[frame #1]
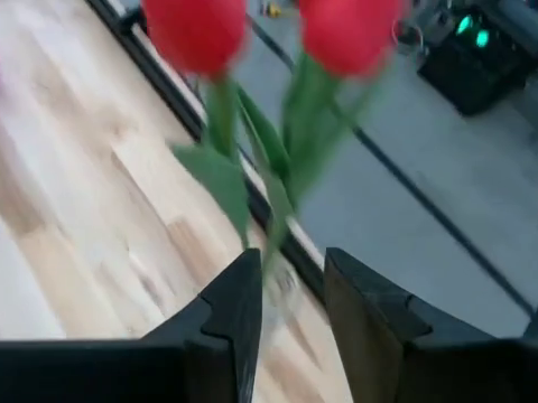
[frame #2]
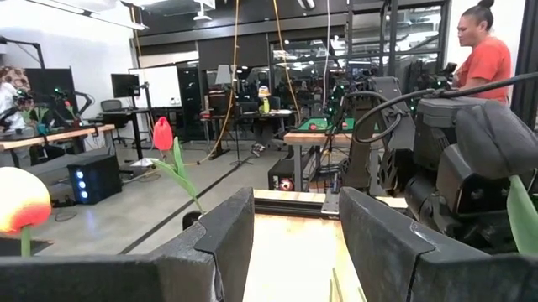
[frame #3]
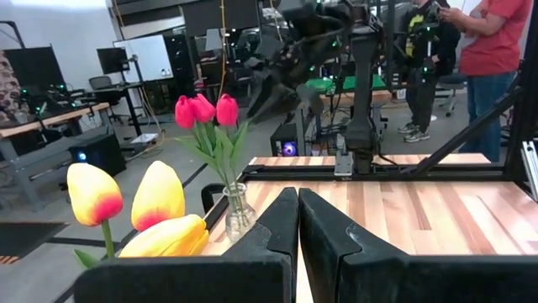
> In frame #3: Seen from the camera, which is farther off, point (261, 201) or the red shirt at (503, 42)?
the red shirt at (503, 42)
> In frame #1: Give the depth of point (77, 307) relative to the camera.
approximately 32.8 centimetres
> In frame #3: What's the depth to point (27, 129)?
approximately 261.7 centimetres
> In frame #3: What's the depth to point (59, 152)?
approximately 301.7 centimetres
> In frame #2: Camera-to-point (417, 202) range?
approximately 29.7 centimetres
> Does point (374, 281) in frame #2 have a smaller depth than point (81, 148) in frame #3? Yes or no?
yes
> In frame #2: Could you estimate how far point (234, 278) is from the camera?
approximately 7.7 centimetres
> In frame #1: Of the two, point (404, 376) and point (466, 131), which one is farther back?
point (466, 131)
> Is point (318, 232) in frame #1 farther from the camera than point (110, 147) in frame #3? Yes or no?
no
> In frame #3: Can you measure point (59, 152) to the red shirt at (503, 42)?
approximately 426.2 centimetres
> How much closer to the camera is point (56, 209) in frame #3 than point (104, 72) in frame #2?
210.4 centimetres
